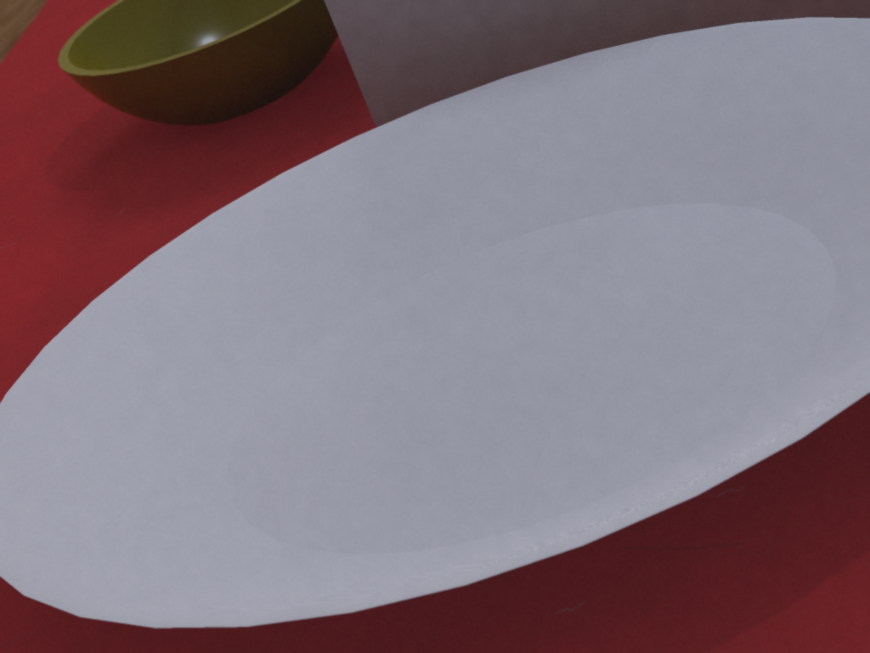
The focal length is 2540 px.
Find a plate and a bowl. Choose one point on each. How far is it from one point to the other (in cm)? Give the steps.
Plate: pixel (460, 339), depth ≈ 52.0 cm
Bowl: pixel (203, 71), depth ≈ 68.4 cm
Difference across the image ≈ 9.8 cm
Depth difference = 68.4 − 52.0 = 16.4 cm
Total distance = √(difference across the image² + depth difference²) = √(9.8² + 16.4²) = 19.1 cm
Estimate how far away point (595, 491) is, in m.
0.444
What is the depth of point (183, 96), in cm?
69.2
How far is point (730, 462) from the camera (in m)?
0.404
